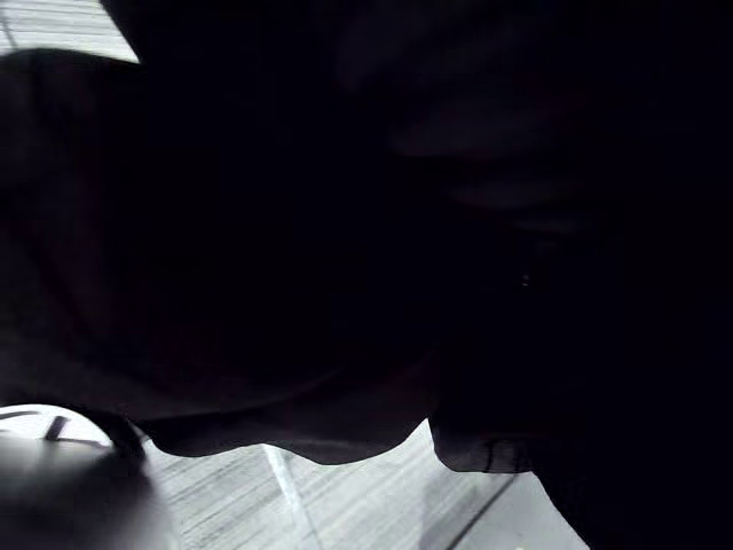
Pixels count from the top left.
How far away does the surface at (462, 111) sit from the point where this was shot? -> 62 mm.
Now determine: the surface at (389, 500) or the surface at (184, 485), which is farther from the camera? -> The surface at (389, 500).
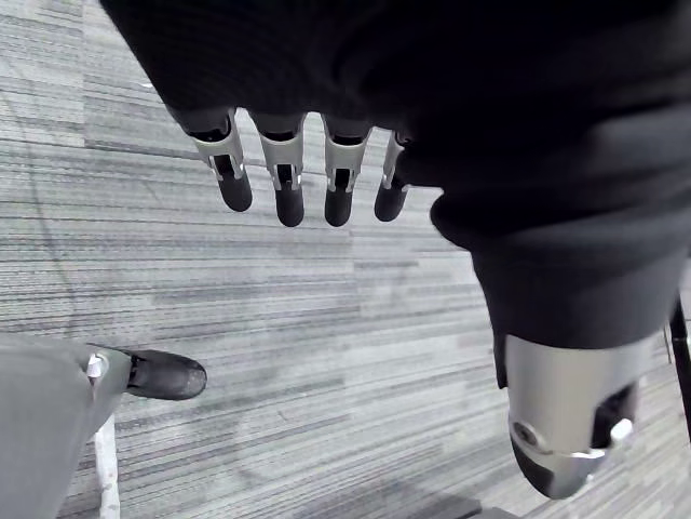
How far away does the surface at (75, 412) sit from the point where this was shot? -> 202 mm.
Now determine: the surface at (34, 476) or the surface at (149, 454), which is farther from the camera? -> The surface at (149, 454).
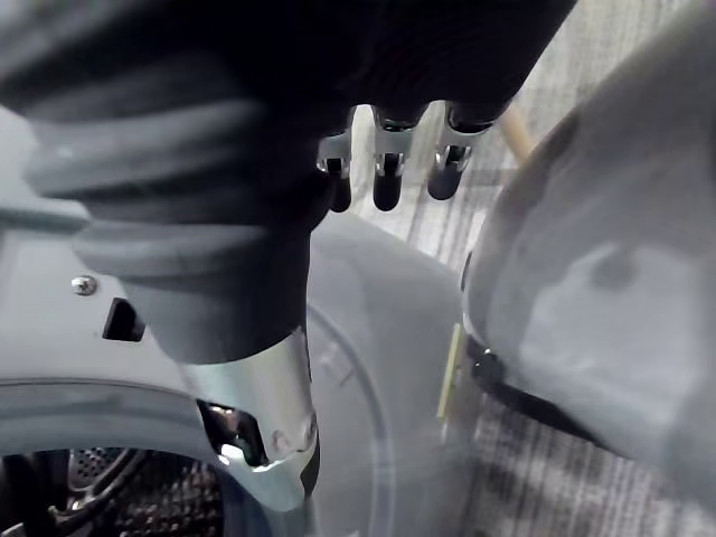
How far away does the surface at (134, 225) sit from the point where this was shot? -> 53 mm.
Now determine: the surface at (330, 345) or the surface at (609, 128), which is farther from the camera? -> The surface at (330, 345).
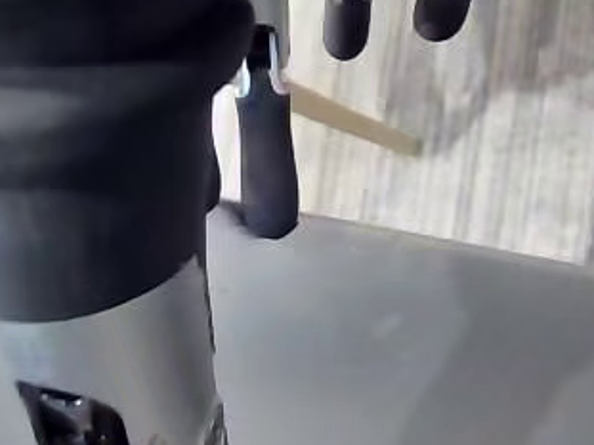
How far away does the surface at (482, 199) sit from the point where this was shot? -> 759 mm.
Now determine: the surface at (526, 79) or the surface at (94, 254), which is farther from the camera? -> The surface at (526, 79).
